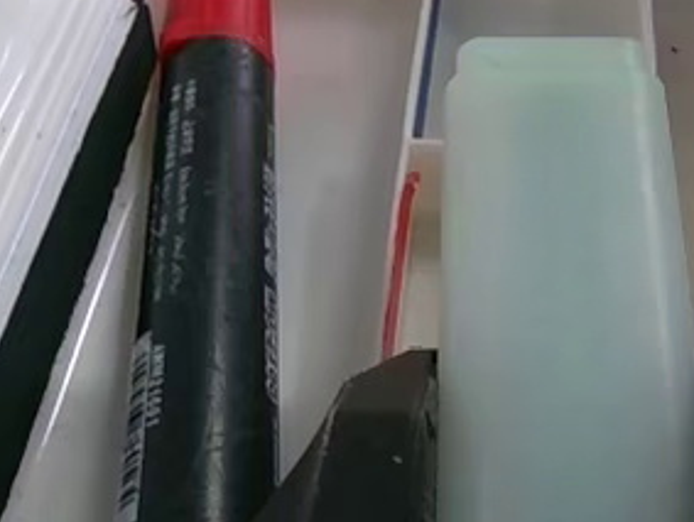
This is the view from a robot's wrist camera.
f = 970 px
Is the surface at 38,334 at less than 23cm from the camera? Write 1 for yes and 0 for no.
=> 1
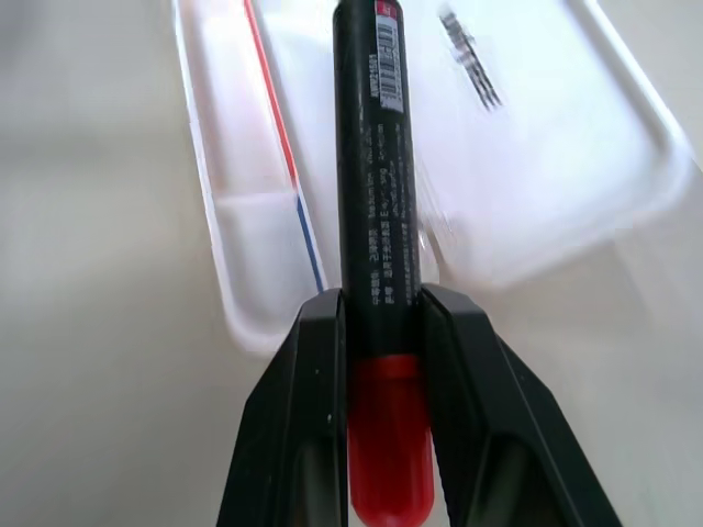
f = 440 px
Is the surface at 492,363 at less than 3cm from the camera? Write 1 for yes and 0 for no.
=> 0
